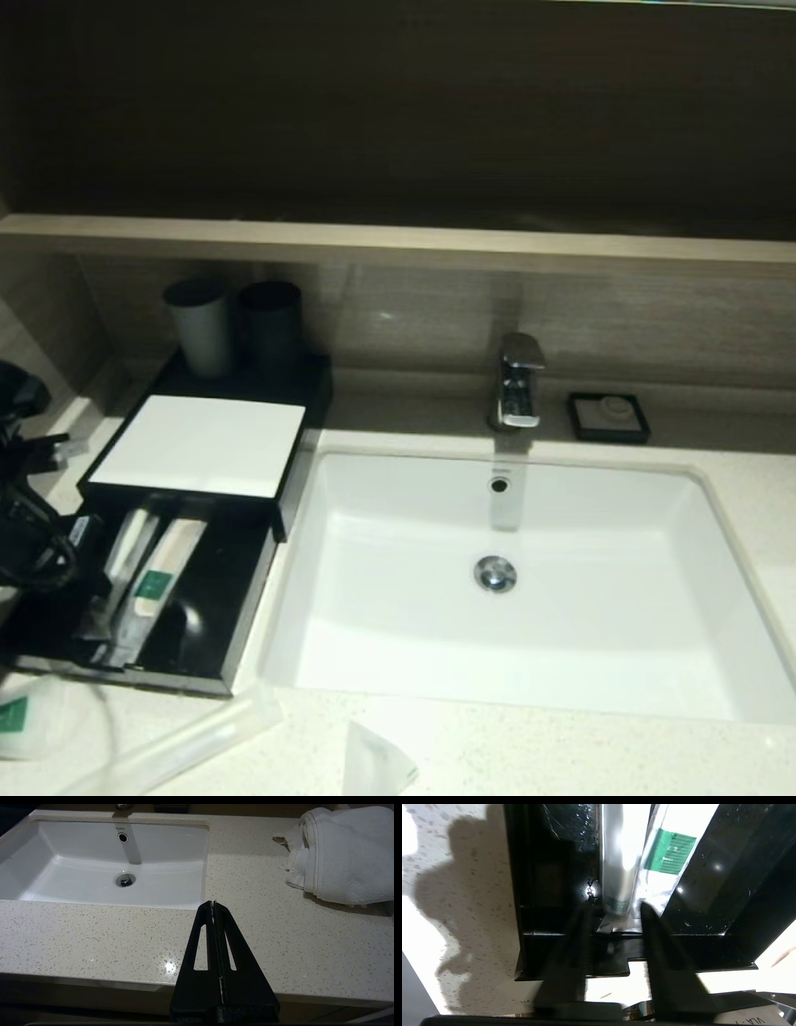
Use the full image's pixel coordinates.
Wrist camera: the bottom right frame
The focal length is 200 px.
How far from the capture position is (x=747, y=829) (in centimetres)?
14.9

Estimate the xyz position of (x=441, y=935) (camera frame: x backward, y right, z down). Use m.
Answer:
(-0.159, -0.128, 0.015)

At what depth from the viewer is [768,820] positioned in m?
0.148

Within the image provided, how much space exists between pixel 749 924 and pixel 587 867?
0.160m

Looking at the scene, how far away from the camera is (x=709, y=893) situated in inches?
6.95

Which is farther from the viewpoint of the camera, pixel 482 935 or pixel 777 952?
pixel 777 952

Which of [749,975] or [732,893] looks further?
[749,975]

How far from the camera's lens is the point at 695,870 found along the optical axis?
0.161 metres

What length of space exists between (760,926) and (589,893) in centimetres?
15.4

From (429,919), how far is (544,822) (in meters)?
0.116

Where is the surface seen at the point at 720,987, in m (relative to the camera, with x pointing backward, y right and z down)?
(-0.284, 0.170, 0.100)

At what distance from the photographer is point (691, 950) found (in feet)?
0.610

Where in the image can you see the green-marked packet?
(670, 850)

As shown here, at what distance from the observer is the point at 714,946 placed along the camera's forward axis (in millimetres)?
196

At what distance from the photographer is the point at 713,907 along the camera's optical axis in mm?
187

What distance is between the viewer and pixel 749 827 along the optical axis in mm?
148

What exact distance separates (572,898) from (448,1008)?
7.02 inches
